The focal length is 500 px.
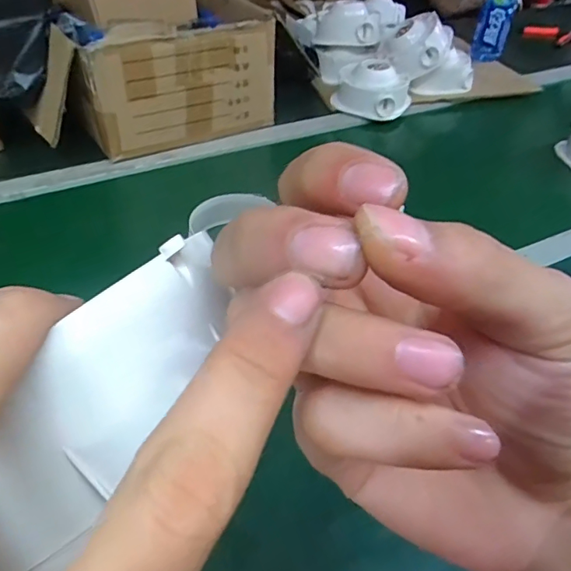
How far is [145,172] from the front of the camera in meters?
0.748

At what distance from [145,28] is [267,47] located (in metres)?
0.194

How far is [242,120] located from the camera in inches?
31.98

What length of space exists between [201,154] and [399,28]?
1.640ft

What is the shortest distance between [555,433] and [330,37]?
3.296 feet

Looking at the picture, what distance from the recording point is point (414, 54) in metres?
0.914

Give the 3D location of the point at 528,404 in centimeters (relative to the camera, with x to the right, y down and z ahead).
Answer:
(5.9, 2.9, 12.0)

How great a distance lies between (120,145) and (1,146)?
0.658ft

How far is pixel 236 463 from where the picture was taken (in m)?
0.078

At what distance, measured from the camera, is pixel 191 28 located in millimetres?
685

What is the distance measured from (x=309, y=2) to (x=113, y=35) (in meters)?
2.042

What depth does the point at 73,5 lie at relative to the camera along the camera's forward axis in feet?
2.467

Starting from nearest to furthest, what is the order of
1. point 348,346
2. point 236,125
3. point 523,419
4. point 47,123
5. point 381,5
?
1. point 348,346
2. point 523,419
3. point 47,123
4. point 236,125
5. point 381,5

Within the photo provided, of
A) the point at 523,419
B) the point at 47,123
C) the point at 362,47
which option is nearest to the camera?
the point at 523,419

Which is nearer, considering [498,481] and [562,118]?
[498,481]

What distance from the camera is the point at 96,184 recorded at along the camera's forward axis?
0.731m

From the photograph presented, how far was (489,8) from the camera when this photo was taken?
3.380ft

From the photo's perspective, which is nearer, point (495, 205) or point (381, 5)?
point (495, 205)

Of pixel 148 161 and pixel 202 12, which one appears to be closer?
pixel 148 161

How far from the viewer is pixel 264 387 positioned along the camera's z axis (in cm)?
8.5

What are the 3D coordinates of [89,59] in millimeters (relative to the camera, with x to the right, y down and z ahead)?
(-254, -294, 645)

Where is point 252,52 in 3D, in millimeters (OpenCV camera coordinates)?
(-51, -356, 758)

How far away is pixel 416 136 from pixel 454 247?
91.0 centimetres
